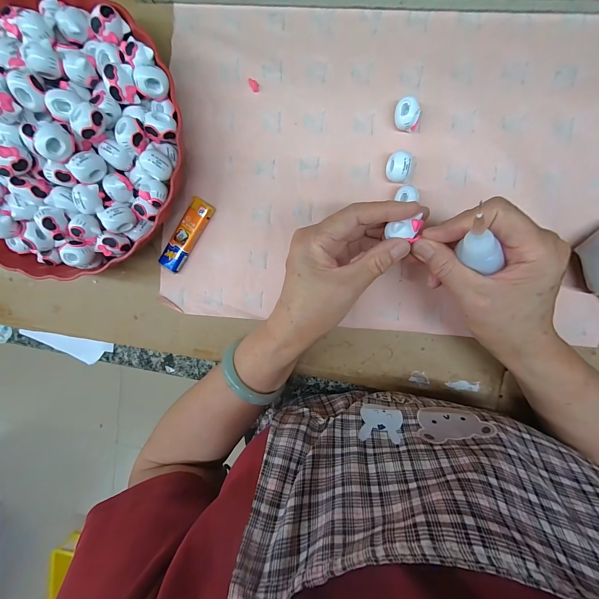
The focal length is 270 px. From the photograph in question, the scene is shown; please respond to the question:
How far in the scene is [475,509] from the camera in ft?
0.45

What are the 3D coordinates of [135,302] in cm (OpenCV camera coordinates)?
(-17.9, 0.3, 29.9)

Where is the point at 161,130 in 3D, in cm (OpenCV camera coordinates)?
(-11.3, -13.9, 22.4)

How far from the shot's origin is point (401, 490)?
0.16 m

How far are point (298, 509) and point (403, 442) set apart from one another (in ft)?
0.28

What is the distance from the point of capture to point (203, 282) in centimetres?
29.1

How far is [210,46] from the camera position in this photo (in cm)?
26.2

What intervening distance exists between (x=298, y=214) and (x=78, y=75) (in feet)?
0.67

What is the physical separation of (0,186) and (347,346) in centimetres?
33.9

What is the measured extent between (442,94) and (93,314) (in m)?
0.42

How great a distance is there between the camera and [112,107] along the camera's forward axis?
0.736ft

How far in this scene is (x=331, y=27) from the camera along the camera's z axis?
250mm

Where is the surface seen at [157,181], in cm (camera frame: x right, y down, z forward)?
(-12.2, -10.1, 23.4)

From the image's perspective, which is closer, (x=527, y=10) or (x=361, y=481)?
(x=361, y=481)

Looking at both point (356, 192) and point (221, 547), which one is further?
point (356, 192)

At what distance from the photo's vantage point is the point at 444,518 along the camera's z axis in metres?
0.14

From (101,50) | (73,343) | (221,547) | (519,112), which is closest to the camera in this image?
(221,547)

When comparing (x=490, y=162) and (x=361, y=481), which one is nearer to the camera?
(x=361, y=481)

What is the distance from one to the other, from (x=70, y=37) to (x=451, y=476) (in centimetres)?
42.6

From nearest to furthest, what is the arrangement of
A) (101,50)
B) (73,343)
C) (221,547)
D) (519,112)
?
(221,547) < (101,50) < (519,112) < (73,343)

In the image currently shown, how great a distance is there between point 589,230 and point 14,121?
49.7 centimetres

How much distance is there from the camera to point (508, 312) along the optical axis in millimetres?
179

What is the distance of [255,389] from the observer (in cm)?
23.7
